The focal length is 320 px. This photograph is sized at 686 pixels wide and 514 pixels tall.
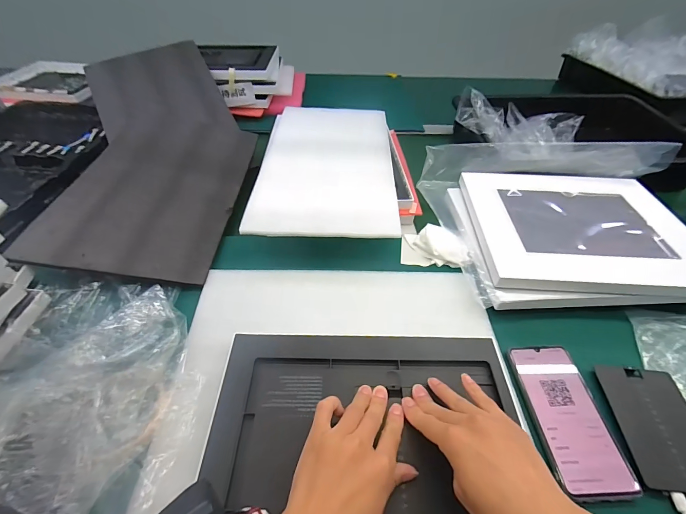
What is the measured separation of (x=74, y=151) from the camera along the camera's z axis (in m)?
0.64

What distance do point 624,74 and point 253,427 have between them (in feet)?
3.83

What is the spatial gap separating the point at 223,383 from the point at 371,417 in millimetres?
158

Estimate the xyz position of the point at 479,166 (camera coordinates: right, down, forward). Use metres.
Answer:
(0.238, -0.158, 0.565)

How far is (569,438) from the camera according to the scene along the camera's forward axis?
32.8cm

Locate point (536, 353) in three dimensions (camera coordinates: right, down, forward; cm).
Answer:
(23.2, 11.6, 38.9)

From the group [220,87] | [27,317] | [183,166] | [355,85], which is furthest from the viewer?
[355,85]

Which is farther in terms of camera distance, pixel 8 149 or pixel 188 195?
pixel 8 149

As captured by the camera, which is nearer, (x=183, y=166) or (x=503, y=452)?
(x=503, y=452)

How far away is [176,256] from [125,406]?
0.21 m

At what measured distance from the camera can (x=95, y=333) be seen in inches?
13.80

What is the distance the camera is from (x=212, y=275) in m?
0.46

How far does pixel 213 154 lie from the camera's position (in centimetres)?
61.8

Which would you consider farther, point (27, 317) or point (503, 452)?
point (27, 317)

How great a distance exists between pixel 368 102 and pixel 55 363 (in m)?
1.34

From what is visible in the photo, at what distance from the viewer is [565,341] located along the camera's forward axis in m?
0.40

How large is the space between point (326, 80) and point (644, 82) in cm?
98.5

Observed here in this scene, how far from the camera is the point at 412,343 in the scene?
39.8 centimetres

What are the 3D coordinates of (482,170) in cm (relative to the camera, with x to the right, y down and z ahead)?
(24.6, -15.3, 57.1)

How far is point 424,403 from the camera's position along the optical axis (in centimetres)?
31.8

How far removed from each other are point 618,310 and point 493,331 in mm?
188

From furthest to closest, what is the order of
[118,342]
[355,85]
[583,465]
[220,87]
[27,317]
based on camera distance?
[355,85], [220,87], [27,317], [118,342], [583,465]

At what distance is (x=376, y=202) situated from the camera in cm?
49.9
